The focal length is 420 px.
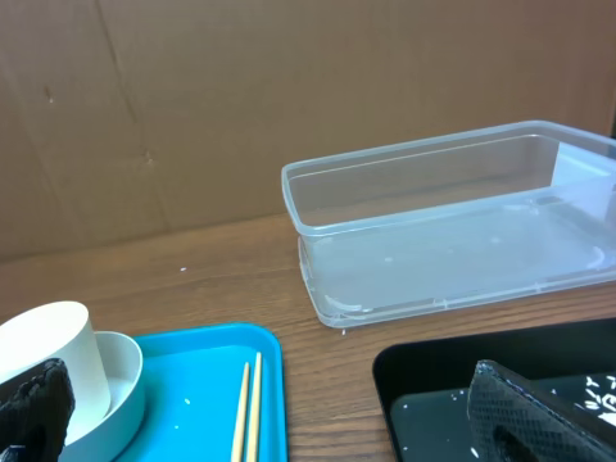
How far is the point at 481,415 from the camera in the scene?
0.308ft

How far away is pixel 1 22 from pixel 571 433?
650 millimetres

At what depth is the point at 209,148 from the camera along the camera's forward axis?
58.0 centimetres

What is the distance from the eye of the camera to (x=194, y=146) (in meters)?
0.577

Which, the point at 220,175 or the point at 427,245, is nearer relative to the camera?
the point at 427,245

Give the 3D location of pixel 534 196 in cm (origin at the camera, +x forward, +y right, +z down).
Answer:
(35.0, 18.0, -2.7)

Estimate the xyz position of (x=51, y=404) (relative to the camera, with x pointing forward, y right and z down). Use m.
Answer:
(0.083, -0.054, 0.037)

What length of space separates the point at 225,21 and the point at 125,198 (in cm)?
28.6

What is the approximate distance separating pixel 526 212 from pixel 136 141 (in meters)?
0.479

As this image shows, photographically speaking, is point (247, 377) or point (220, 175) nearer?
point (247, 377)

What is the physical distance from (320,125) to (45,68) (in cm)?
37.0

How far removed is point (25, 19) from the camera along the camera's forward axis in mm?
477

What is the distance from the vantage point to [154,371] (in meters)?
0.356

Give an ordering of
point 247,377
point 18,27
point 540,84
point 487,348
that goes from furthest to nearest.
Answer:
point 540,84 → point 18,27 → point 247,377 → point 487,348

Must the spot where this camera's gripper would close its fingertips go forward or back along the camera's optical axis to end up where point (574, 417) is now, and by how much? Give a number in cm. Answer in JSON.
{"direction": "back", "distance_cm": 2.4}

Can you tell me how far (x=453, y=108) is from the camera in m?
0.601

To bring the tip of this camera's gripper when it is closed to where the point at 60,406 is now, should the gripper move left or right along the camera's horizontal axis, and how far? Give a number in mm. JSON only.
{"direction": "left", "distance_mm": 45}

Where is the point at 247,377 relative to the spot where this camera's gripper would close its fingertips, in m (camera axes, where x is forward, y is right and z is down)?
(0.238, -0.040, 0.084)

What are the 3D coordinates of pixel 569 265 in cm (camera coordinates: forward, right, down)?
(39.9, 23.5, 3.1)

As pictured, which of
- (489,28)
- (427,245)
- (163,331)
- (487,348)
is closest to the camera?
(487,348)

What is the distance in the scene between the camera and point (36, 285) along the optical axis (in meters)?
0.536

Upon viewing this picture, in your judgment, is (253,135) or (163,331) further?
(253,135)

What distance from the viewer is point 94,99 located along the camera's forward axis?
53.0cm

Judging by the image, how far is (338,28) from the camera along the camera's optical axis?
53.4 centimetres

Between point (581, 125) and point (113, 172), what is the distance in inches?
26.84

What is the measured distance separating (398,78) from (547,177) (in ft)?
0.725

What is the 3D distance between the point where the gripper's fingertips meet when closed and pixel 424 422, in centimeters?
23.0
